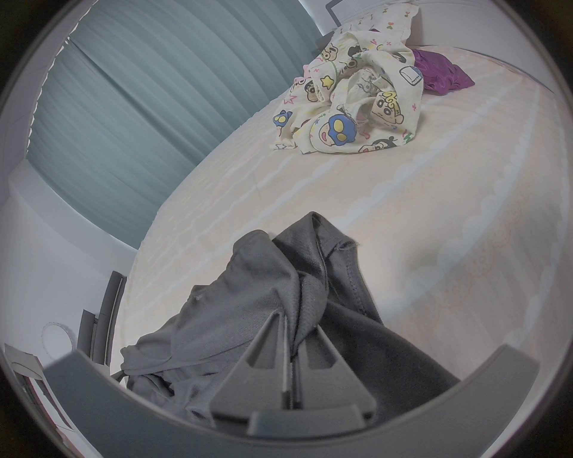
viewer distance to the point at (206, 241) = 24.7 centimeters
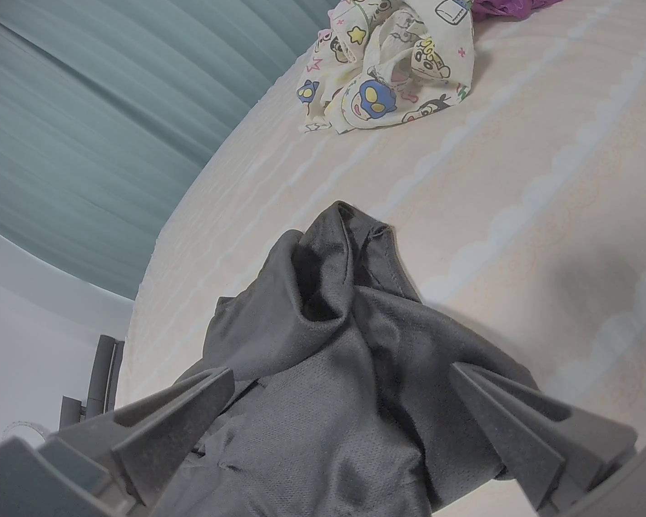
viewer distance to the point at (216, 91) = 110.8 centimeters
